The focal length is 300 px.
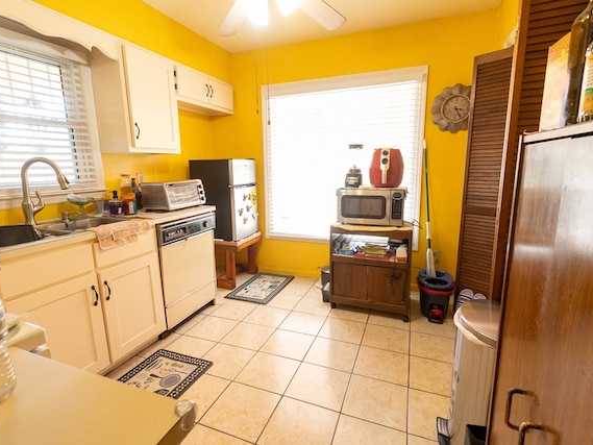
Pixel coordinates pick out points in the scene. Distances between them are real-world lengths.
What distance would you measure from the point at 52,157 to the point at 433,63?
10.4 feet

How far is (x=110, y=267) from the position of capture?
1845 millimetres

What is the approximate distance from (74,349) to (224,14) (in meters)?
2.74

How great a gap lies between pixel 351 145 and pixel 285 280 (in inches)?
65.0

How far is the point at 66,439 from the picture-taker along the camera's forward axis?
0.51 meters

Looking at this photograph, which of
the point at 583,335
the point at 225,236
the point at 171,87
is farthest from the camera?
the point at 225,236

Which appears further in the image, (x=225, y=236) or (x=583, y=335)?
(x=225, y=236)

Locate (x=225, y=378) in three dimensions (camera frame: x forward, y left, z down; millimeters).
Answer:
(1906, 450, 985)

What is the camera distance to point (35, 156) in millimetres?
1881

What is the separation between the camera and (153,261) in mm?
2143

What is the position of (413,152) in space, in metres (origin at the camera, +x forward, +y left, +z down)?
(3.00, -1.12, -0.68)

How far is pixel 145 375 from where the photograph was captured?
1.91m

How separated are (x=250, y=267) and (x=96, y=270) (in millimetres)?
2068

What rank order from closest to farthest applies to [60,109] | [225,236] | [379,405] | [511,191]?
1. [511,191]
2. [379,405]
3. [60,109]
4. [225,236]

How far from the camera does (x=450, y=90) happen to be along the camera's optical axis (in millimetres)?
2761

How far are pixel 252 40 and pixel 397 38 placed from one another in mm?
1411

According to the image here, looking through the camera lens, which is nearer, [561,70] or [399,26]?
[561,70]

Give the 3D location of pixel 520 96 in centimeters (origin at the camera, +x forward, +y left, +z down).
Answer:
(122, -86, -49)

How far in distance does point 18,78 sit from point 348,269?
2715 millimetres

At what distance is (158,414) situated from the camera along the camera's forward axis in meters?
0.57

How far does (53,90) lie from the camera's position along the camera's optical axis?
205 centimetres

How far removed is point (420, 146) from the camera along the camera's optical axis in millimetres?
2941

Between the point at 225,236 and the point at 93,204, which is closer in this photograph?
the point at 93,204
